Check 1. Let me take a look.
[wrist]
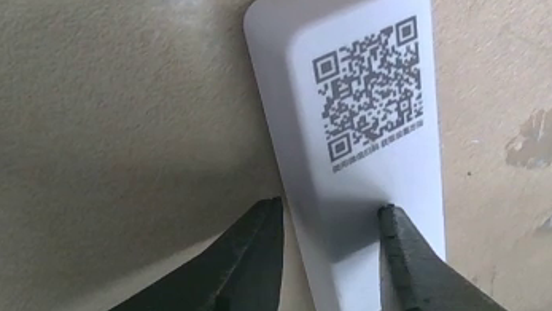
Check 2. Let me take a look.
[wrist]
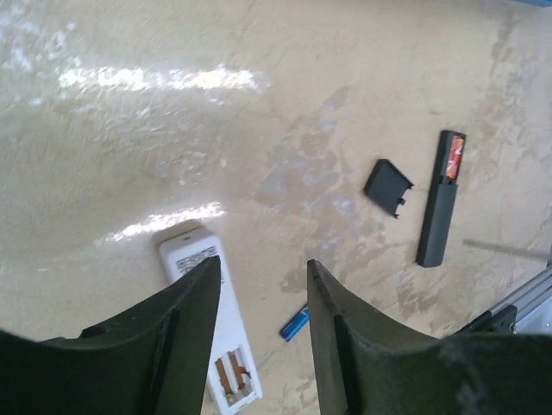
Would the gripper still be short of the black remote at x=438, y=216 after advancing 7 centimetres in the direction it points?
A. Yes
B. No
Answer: A
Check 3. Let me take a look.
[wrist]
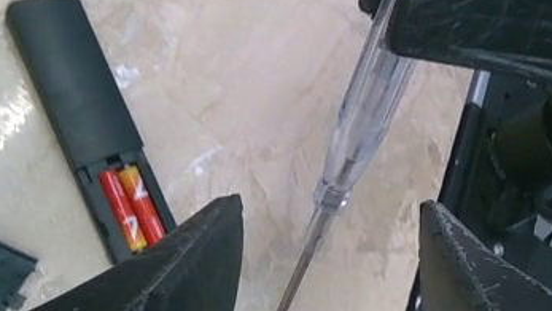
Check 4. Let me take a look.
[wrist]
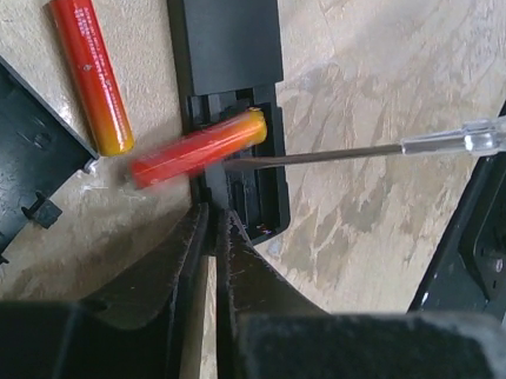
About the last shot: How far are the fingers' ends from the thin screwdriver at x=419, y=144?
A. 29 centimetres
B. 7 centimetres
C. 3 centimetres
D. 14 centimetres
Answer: B
